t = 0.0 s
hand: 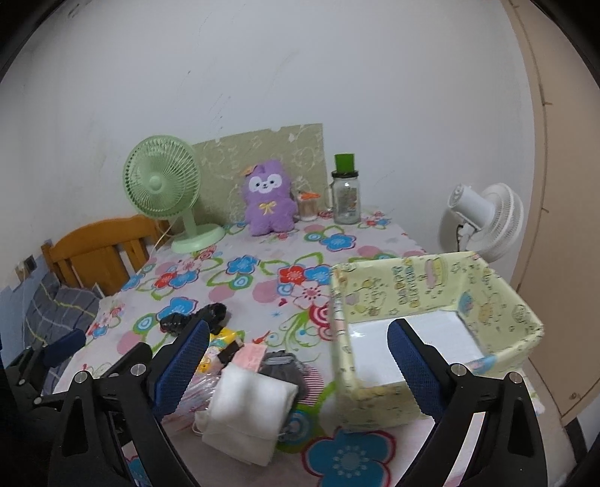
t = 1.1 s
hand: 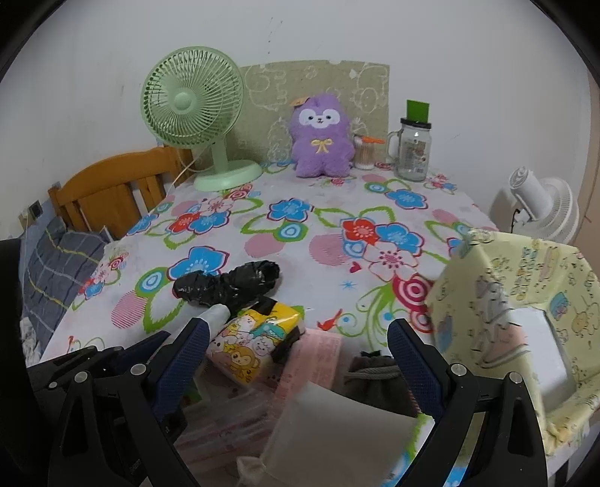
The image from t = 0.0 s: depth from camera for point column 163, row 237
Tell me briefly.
The depth at point column 163, row 237 is 70.2 cm.
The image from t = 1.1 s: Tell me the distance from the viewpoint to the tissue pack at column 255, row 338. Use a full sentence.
The tissue pack at column 255, row 338 sits 16.3 cm from the camera.
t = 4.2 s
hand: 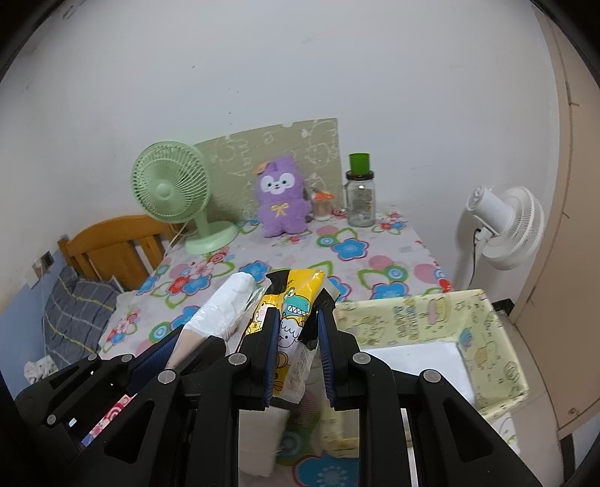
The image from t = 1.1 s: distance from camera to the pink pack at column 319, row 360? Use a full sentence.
From where the picture was taken, the pink pack at column 319, row 360 is about 16.6 cm away.
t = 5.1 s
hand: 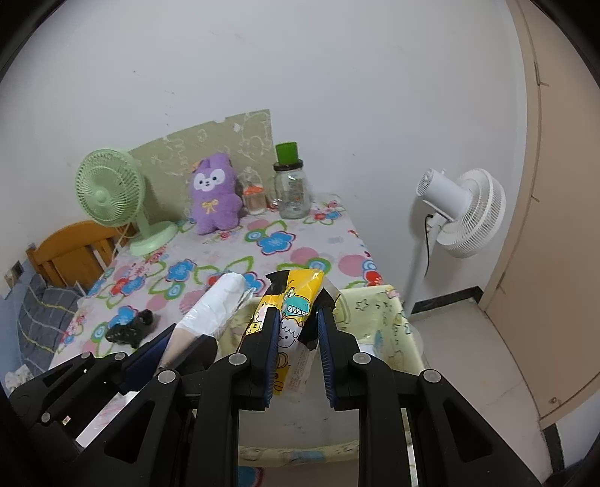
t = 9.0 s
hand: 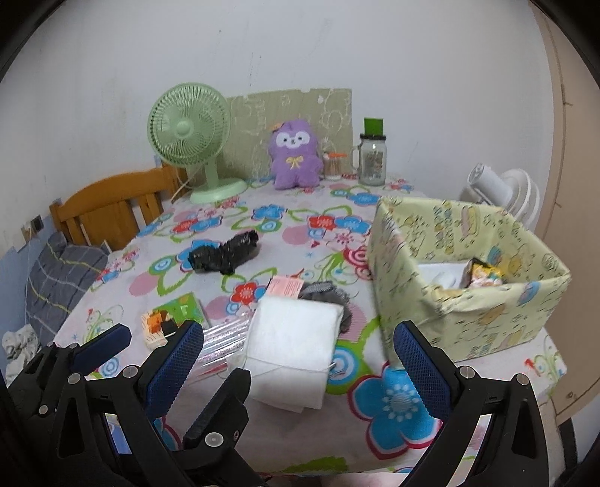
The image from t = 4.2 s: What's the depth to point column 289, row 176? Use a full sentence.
Along the camera's viewing axis, point column 289, row 176 is 59.2 cm out.
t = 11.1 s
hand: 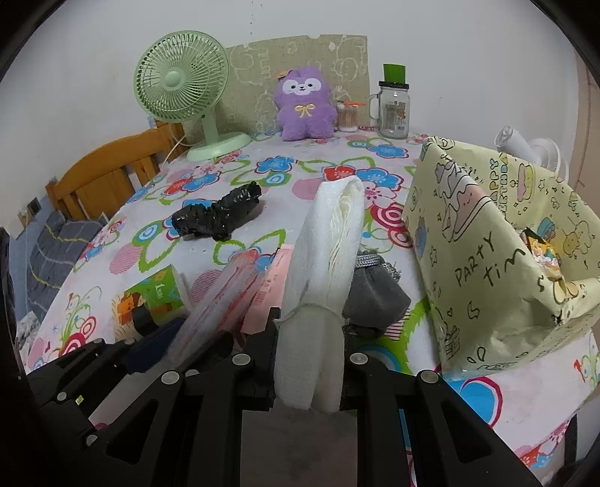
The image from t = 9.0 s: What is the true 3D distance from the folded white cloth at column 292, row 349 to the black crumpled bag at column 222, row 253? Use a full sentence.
Going straight from the folded white cloth at column 292, row 349 to the black crumpled bag at column 222, row 253 covers 18.9 cm.
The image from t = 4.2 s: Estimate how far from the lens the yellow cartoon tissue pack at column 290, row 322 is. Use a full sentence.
The picture puts the yellow cartoon tissue pack at column 290, row 322 at a depth of 11.4 cm.
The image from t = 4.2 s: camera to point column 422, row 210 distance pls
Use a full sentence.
The distance between the camera and point column 422, row 210 comes out to 69.3 cm.
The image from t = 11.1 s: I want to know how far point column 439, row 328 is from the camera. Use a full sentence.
Point column 439, row 328 lies at roughly 12.4 cm from the camera.
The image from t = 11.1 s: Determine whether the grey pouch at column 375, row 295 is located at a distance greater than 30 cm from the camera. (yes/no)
No
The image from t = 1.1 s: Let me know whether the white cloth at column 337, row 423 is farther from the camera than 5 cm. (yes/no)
Yes
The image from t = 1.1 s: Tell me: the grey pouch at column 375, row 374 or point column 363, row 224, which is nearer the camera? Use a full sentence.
For the grey pouch at column 375, row 374 versus point column 363, row 224, closer to the camera is the grey pouch at column 375, row 374.
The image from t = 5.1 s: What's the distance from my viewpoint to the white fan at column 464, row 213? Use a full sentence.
From the look of it, the white fan at column 464, row 213 is 51.8 cm from the camera.
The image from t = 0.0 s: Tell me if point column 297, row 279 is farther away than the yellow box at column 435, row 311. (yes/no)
Yes
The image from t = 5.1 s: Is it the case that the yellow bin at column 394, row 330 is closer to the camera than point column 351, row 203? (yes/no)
Yes
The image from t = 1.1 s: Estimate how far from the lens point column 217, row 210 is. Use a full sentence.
Along the camera's viewing axis, point column 217, row 210 is 39.1 cm out.
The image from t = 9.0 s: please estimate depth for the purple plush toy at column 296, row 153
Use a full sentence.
The purple plush toy at column 296, row 153 is at a depth of 56.0 cm.
